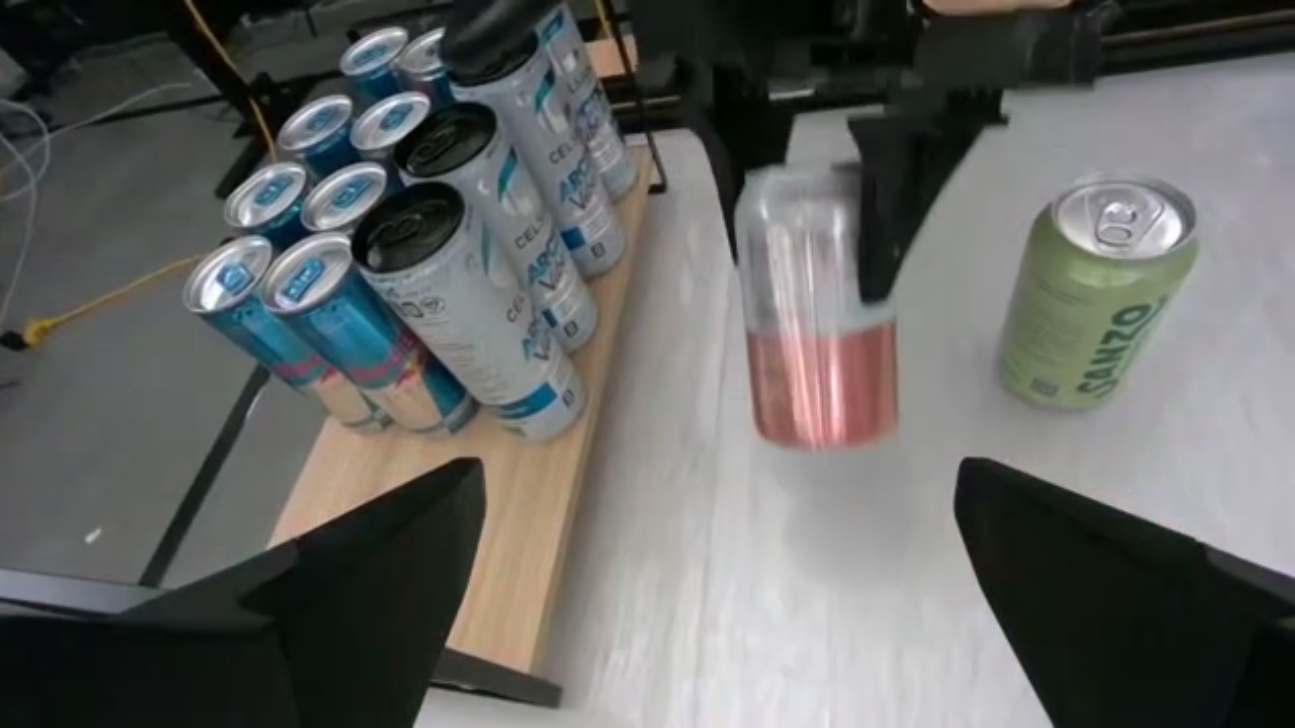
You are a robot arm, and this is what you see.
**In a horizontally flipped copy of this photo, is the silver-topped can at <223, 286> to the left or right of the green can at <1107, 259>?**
right

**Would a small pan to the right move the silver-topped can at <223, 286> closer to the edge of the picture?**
yes

